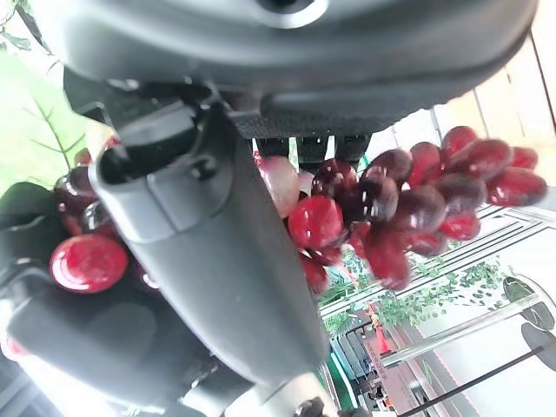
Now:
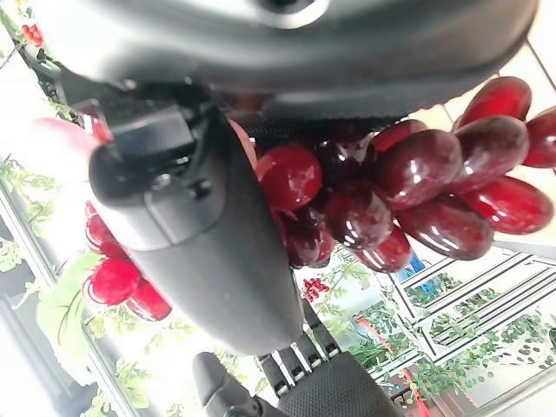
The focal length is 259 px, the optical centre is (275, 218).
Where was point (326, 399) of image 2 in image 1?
hidden
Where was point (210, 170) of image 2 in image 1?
moved
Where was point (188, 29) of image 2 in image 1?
on the gripper
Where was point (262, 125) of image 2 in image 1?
on the gripper
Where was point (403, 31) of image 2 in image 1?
on the gripper
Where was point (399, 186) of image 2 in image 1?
moved
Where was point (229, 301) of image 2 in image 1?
moved
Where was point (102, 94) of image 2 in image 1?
on the gripper
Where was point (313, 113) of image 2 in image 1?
on the gripper
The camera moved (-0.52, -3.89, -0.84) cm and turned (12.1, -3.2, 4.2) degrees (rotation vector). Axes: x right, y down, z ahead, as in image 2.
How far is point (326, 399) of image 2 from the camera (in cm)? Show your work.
Match in image 1: hidden, so can't triangulate
Depth by eye ≈ 23.2 cm
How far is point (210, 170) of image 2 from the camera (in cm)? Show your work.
Match in image 1: it moved, so can't triangulate
Depth by eye ≈ 5.6 cm
